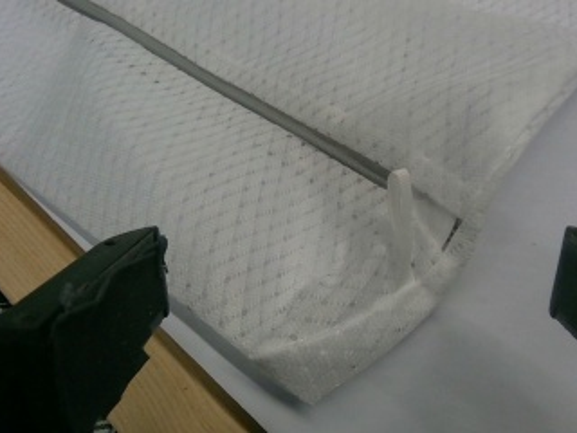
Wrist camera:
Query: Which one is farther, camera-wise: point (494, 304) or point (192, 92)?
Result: Point (192, 92).
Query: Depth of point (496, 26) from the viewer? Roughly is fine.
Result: About 7 inches.
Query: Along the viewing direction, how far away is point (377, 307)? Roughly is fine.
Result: About 5 inches.
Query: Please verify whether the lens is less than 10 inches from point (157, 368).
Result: Yes.
